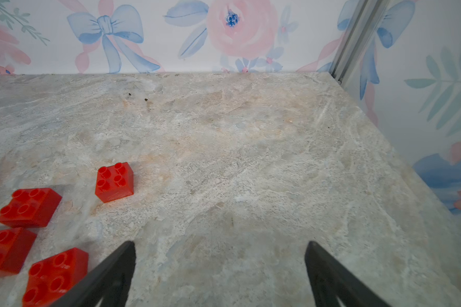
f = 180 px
<question>Suppose the picture were reflected as in a mirror. Where would the red lego at pixel <31, 207> sit relative to the gripper, left or right?
1: left
2: right</question>
<answer>2</answer>
<question>Seen from the camera, to align the gripper with the red lego at pixel <31, 207>, should I move the gripper left or right?
1: right
2: left</question>
<answer>2</answer>
